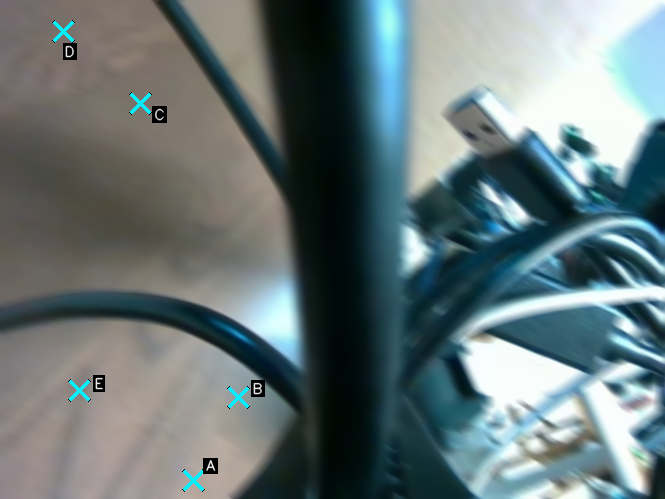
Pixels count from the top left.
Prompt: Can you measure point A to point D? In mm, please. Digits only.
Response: 502

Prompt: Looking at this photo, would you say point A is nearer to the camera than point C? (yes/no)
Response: yes

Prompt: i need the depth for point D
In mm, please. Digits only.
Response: 527

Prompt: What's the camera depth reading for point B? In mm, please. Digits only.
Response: 412

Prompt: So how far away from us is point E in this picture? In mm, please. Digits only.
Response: 314

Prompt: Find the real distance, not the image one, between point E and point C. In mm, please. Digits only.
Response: 371

